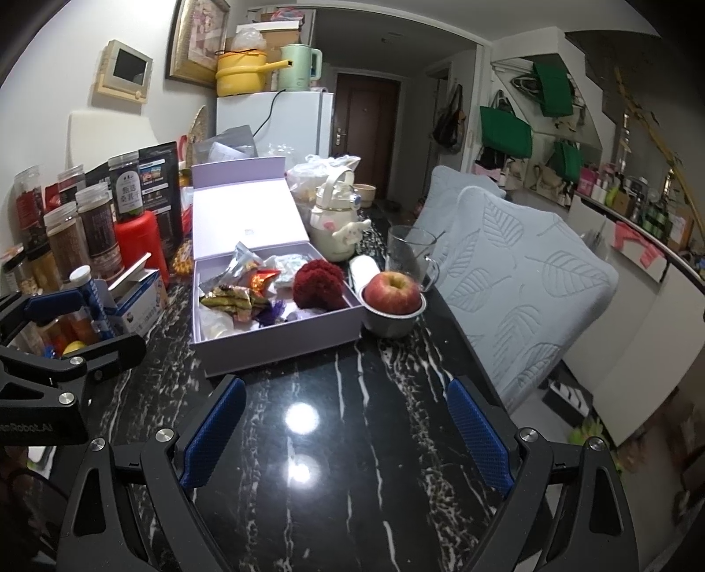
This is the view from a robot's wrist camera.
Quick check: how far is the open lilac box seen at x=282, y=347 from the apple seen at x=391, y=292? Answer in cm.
about 15.5 cm

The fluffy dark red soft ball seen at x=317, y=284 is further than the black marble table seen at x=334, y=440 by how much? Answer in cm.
about 8.7 cm

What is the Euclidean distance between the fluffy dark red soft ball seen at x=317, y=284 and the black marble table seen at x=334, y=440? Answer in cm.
about 18.7 cm

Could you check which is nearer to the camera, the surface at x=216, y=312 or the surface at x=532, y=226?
the surface at x=216, y=312

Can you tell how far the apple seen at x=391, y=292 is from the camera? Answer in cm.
about 34.5 cm

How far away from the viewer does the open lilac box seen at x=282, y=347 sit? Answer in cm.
about 32.5 cm

